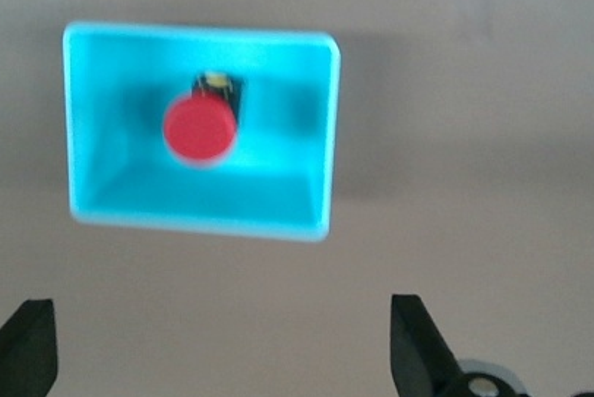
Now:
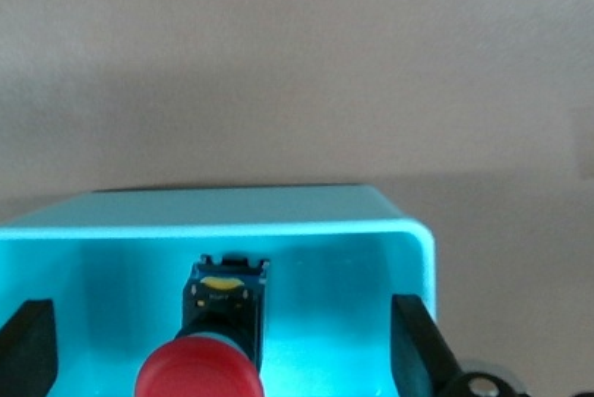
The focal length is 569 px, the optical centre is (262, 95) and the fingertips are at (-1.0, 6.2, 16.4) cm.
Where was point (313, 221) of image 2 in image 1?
[272, 36]
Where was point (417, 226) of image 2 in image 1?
[332, 41]
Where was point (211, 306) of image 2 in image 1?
[209, 91]
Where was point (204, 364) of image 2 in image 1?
[204, 105]
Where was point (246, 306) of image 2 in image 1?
[231, 96]
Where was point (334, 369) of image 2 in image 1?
[281, 156]
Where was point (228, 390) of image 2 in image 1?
[217, 119]
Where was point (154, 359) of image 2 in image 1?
[175, 103]
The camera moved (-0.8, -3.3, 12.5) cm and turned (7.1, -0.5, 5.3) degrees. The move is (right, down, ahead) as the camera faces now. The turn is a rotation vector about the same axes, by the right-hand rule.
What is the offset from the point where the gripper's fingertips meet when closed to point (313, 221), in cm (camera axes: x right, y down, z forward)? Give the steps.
Match in image 1: (272, 36)
Lens distortion: small
Corrected for the turn = (272, 36) rotated by (-7.1, 0.5, -5.3) degrees = (275, 106)
Disparity in y = 106 - 221 = -115 px
Pixels from centre = 106 - 95 = 11 px
Depth = (focal length * move down - pixels from centre * move ahead) / disparity = (569 * (-3.3) - 11 * 12.5) / (-115) = (-1877.7 - 137.5) / (-115) = -2015.2 / (-115) = 17.5 cm
Right of the camera = (x - centre x) * depth / focal length = (313 - 262) * 17.5 / 569 = 1.6 cm
Down from the camera = (y - centre y) * depth / focal length = (221 - 95) * 17.5 / 569 = 3.9 cm
From the fingertips = (right, down, depth) - fingertips = (1.6, 3.9, 17.5) - (-1.0, 6.2, 16.4) = (2.6, -2.3, 1.1) cm
Between the fingers? no
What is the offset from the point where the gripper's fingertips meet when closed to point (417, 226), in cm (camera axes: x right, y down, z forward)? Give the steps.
Match in image 1: (332, 41)
Lens distortion: small
Corrected for the turn = (332, 41) rotated by (-7.1, 0.5, -5.3) degrees = (335, 105)
Disparity in y = 105 - 226 = -121 px
Pixels from centre = 105 - 95 = 10 px
Depth = (focal length * move down - pixels from centre * move ahead) / disparity = (569 * (-3.3) - 10 * 12.5) / (-121) = (-1877.7 - 125) / (-121) = -2002.7 / (-121) = 16.6 cm
Right of the camera = (x - centre x) * depth / focal length = (417 - 262) * 16.6 / 569 = 4.5 cm
Down from the camera = (y - centre y) * depth / focal length = (226 - 95) * 16.6 / 569 = 3.8 cm
From the fingertips = (right, down, depth) - fingertips = (4.5, 3.8, 16.6) - (-1.0, 6.2, 16.4) = (5.5, -2.4, 0.2) cm
Between the fingers? no
